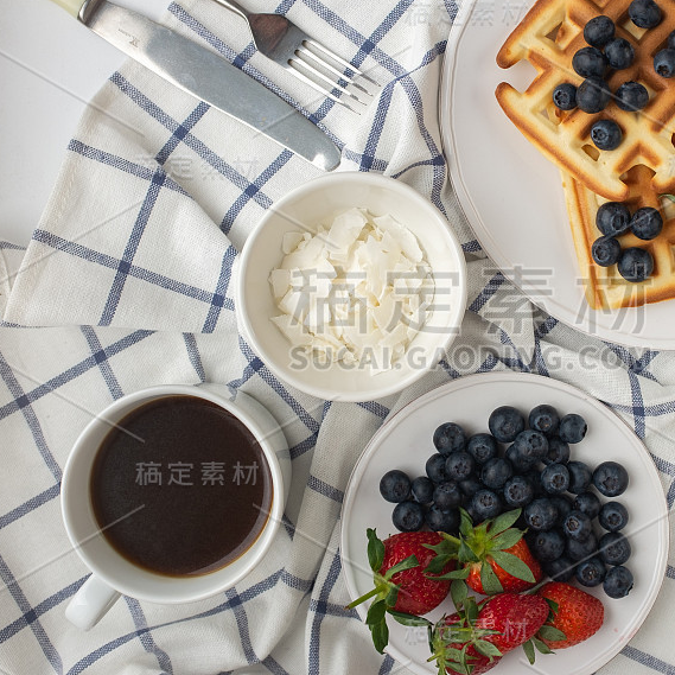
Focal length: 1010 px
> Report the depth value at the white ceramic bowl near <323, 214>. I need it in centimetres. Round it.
About 50 cm.
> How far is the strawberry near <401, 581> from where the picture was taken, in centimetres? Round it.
About 49 cm.
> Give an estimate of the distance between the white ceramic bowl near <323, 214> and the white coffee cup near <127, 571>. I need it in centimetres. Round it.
About 20 cm.
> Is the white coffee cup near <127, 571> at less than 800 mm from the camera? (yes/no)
Yes.
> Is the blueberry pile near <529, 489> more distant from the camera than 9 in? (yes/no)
Yes.
